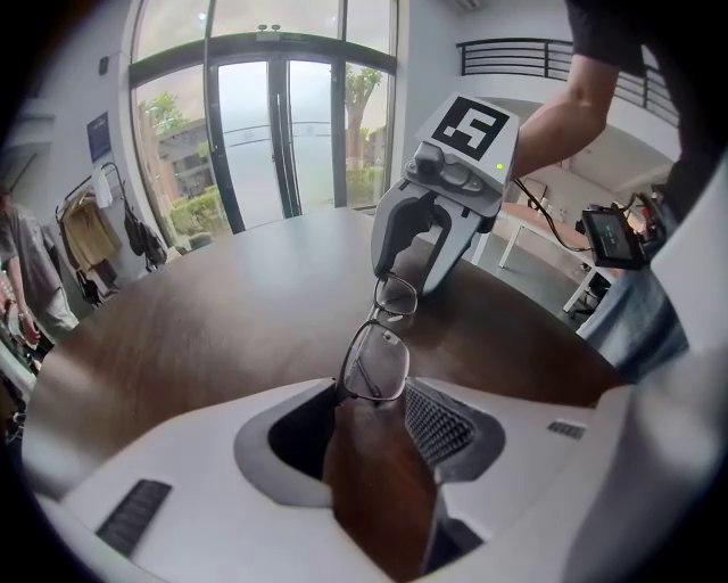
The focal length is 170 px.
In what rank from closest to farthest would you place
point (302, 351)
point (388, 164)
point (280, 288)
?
point (302, 351) → point (280, 288) → point (388, 164)

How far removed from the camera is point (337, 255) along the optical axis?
274mm

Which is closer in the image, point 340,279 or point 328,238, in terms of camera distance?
point 340,279

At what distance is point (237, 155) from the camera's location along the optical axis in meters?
1.38

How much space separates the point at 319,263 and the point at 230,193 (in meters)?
2.38

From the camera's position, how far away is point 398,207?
174 millimetres

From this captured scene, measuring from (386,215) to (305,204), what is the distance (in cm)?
249.7

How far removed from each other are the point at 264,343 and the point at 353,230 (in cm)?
26.9

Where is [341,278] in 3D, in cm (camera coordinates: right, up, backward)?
(-3.5, 1.9, -23.2)

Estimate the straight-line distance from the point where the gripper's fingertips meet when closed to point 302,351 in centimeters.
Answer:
8.0

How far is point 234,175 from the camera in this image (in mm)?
1510

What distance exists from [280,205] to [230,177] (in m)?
0.73

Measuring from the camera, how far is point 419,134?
0.13 m

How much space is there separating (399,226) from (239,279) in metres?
0.24

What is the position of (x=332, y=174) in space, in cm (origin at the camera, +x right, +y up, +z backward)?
(-47.9, 164.1, -210.3)

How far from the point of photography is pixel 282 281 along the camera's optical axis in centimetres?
22.7

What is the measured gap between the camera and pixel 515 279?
5.275ft

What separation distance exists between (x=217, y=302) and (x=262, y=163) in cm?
235.4

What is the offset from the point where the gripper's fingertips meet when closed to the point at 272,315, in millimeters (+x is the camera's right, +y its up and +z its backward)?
(-116, 27, -71)

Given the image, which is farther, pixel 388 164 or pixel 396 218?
pixel 388 164

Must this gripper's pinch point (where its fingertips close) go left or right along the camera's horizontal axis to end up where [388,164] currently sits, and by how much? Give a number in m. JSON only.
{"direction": "right", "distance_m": 0.321}

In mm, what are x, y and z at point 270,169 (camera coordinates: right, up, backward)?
(-1189, 1517, -1685)

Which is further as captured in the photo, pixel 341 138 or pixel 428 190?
pixel 341 138

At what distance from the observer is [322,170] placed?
6.595 feet

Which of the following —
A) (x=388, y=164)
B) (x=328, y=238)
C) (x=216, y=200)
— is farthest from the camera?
(x=388, y=164)

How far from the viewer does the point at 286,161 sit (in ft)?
5.62
